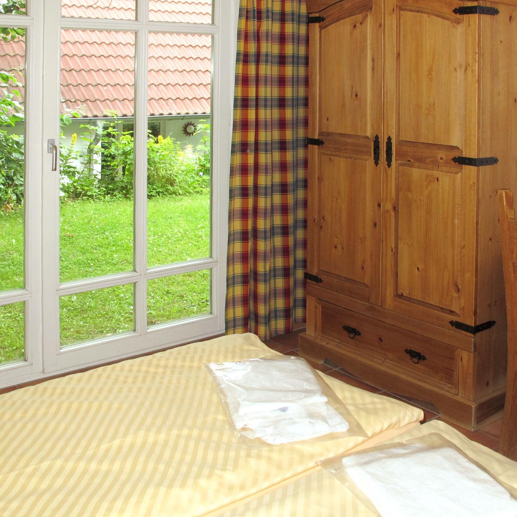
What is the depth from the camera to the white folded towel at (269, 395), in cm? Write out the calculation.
Edges: (206, 365), (350, 427)
Real size parallel to the image plane ≈ 41.4 cm
Size in the image = sqrt((350 - 206)^2 + (427 - 365)^2) = 157 px
Focal length ≈ 730 px
Distance = focal length * real size / size in the image = 730 * 41.4 / 157 = 192.5 cm
